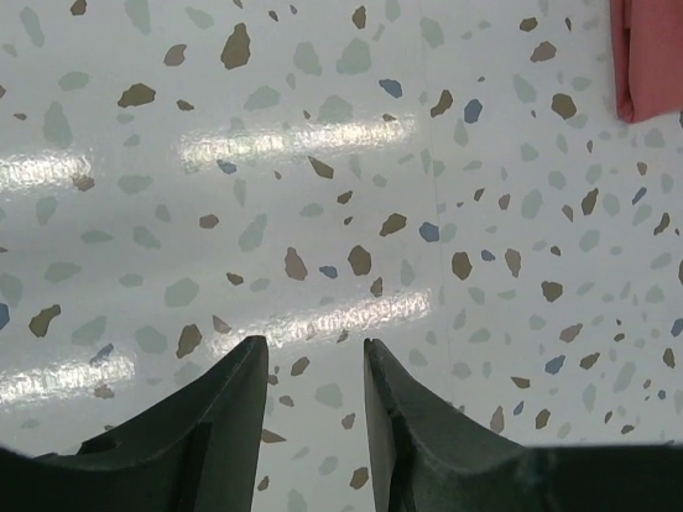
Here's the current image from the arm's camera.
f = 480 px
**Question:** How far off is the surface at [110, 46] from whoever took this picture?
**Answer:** 9.5 inches

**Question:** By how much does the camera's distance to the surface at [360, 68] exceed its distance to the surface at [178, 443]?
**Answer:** 8.3 inches

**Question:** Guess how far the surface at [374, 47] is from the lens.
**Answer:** 11.1 inches

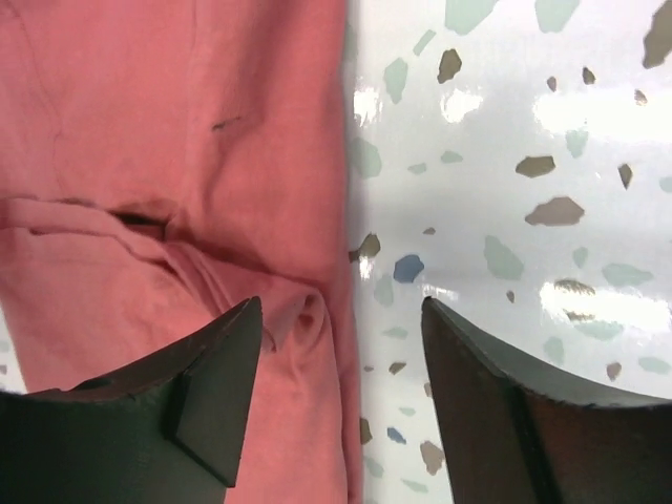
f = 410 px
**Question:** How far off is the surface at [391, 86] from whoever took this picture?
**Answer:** 6.7 inches

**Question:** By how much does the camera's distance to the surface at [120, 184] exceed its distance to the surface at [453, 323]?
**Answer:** 4.1 inches

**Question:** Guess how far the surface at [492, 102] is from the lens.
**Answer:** 6.3 inches

